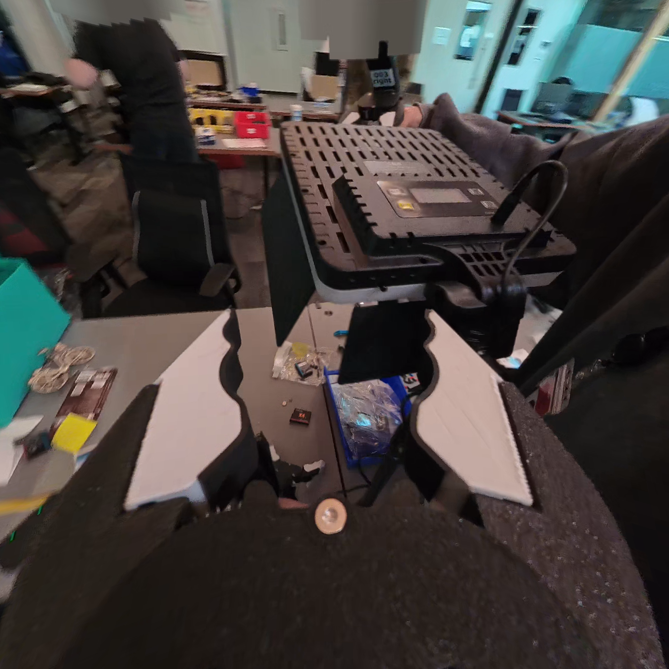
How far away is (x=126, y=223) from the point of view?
2.737 m

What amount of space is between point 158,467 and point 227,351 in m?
0.044

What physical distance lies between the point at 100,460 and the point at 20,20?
7.490 meters

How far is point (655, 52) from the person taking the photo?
15.603ft

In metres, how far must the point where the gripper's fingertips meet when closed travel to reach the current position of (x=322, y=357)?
0.822

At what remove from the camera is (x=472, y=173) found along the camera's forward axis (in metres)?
0.251

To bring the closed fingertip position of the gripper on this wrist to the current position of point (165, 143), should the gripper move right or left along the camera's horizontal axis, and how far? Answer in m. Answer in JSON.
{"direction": "left", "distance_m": 1.087}

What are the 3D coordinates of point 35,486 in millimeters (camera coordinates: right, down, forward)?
(-701, 355, 657)

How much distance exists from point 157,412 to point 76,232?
353.2cm

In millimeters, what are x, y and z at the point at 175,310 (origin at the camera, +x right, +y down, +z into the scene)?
(-754, -112, 1331)

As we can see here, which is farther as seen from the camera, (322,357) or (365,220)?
(322,357)

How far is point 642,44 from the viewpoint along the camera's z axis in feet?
14.685

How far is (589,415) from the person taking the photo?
0.281 metres

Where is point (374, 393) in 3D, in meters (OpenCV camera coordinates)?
(0.115, 0.171, 0.809)

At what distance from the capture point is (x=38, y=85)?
3089mm

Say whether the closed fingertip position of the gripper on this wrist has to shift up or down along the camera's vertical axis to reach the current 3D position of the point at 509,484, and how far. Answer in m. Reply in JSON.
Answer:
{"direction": "down", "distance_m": 0.047}

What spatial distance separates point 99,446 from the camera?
6.8 cm

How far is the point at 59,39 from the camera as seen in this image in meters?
4.517

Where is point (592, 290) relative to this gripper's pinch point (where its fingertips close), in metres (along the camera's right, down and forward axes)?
(0.286, -0.034, 0.159)

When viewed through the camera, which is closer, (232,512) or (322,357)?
(232,512)

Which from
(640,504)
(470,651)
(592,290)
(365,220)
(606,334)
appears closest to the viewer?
(470,651)

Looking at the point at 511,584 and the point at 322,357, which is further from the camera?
the point at 322,357

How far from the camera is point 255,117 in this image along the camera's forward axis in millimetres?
2516

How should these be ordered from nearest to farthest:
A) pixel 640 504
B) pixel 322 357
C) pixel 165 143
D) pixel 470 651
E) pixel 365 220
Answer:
pixel 470 651
pixel 365 220
pixel 640 504
pixel 322 357
pixel 165 143

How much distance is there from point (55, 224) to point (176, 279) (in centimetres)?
56.0

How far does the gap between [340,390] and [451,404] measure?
73.0 cm

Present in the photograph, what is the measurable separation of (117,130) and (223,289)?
66.20 inches
